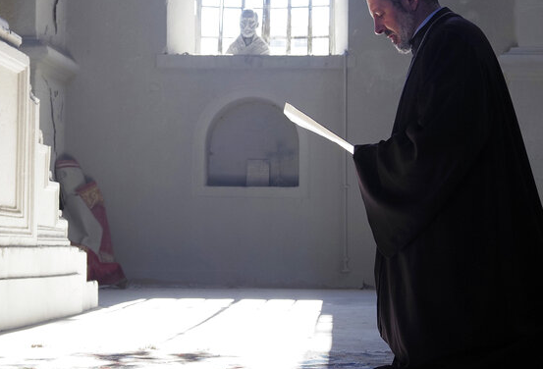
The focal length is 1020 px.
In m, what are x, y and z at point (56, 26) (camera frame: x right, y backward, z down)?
(-2.42, -11.44, -1.77)

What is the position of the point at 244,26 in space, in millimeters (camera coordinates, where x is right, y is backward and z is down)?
(-313, -12067, -1872)

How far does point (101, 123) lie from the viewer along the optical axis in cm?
1180

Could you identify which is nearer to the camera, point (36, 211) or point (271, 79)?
point (36, 211)

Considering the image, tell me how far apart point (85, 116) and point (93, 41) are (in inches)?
34.3

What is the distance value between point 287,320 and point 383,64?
5.41 meters

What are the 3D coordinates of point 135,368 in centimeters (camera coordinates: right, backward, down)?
(-54, -405, 73)

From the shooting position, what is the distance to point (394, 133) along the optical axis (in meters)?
3.60

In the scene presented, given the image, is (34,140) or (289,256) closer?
(34,140)

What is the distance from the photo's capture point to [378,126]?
1154 centimetres

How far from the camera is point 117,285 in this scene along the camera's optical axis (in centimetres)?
1126

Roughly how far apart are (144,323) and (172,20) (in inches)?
247

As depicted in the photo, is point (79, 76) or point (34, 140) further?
point (79, 76)

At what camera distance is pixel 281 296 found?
31.5ft

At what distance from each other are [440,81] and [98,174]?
28.3 feet

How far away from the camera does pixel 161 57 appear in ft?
38.6

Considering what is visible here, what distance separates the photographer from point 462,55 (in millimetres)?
3519

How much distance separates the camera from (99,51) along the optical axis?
38.8 ft

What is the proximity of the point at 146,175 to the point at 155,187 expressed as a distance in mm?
179

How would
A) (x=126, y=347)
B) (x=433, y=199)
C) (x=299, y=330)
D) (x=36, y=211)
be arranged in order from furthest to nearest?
(x=36, y=211)
(x=299, y=330)
(x=126, y=347)
(x=433, y=199)

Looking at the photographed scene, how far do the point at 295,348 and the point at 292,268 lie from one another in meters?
6.64

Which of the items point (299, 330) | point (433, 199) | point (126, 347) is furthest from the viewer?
point (299, 330)

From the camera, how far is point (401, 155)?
3496mm
